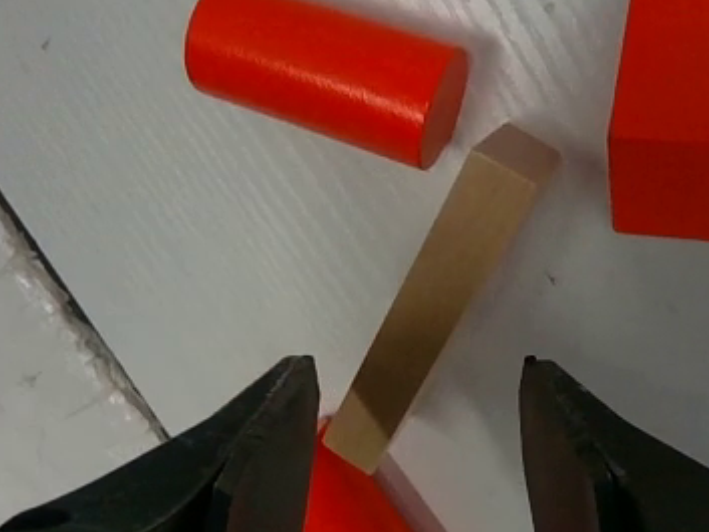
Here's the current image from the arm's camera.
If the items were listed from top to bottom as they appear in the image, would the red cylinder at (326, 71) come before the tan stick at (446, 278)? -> Yes
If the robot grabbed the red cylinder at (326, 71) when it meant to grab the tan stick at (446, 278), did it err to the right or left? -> Left
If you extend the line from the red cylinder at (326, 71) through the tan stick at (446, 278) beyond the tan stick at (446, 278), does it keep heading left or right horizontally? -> Right
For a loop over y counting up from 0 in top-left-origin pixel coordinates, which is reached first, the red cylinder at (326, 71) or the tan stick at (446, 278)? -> The red cylinder
